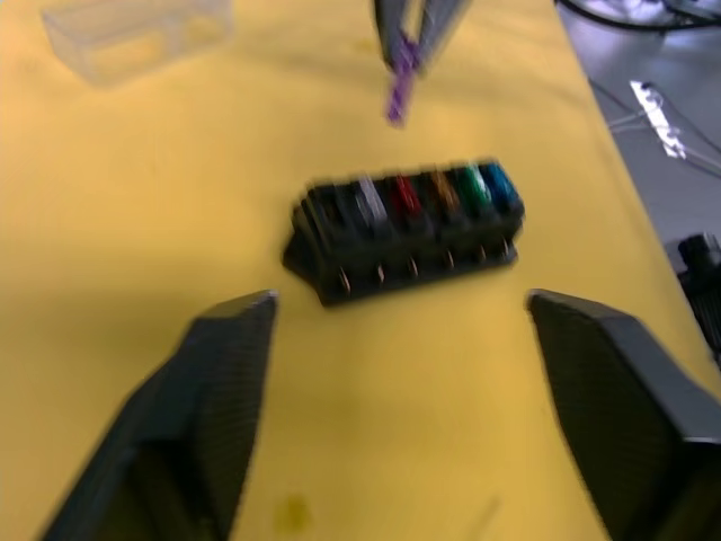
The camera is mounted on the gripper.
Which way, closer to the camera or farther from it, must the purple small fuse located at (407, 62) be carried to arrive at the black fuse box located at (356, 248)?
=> Farther
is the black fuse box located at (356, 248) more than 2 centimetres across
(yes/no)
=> Yes
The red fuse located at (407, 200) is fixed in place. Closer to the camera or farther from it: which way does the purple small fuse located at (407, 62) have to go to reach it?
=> Farther
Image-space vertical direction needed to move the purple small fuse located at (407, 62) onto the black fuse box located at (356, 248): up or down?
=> Down
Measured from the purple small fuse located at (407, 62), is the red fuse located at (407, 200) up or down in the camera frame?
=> Down
